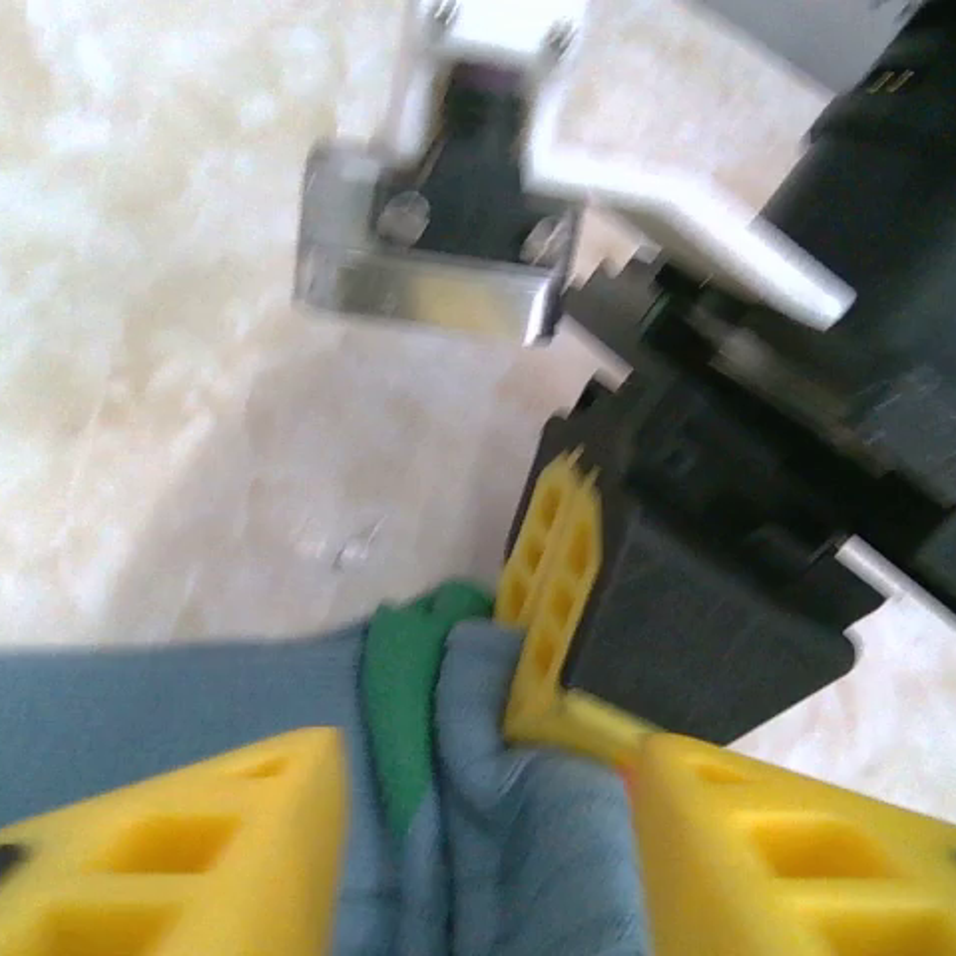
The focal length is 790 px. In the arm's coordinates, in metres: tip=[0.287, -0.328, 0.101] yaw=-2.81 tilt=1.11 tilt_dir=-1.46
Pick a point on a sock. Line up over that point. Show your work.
Sock: pixel (496, 855)
Where the gripper would land: (313, 871)
Gap right in the picture: about 0.029 m
Gap up in the picture: about 0.002 m
Picture right, in the arm's axes = (cos(yaw), sin(yaw)) = (cos(-2.81), sin(-2.81)) = (-0.946, -0.326)
Picture up, in the arm's axes = (-sin(yaw), cos(yaw)) = (0.326, -0.946)
Move = gap right * picture right + gap up * picture up = 0.029 * (-0.946, -0.326) + 0.002 * (0.326, -0.946) = (-0.027, -0.011) m
New position = tip + move = (0.287, -0.328) + (-0.027, -0.011) = (0.260, -0.339) m
Length of the move = sqrt((-0.027)^2 + (-0.011)^2) = 0.029 m
Lined up already (within 0.02 m)? 0.029 >= 0.02, so no
